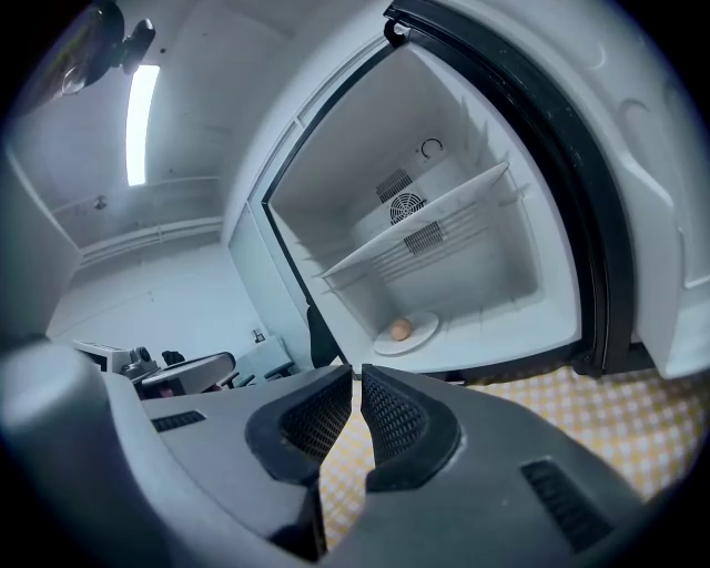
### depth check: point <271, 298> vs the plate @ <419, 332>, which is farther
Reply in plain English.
Comparing point <271, 298> with the plate @ <419, 332>, the object at greater depth is point <271, 298>.

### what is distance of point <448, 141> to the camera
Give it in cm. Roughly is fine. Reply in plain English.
In this image, the depth of point <448, 141> is roughly 26cm.

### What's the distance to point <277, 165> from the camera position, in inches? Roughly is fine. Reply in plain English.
In this image, the depth of point <277, 165> is roughly 50in.

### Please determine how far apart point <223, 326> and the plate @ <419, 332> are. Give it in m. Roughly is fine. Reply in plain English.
A straight line from point <223, 326> to the plate @ <419, 332> would be 2.68m long.

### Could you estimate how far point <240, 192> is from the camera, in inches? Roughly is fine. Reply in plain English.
The camera sees point <240, 192> at a depth of 66in.

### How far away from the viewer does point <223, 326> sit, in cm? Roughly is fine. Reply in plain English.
Point <223, 326> sits 201cm from the camera.

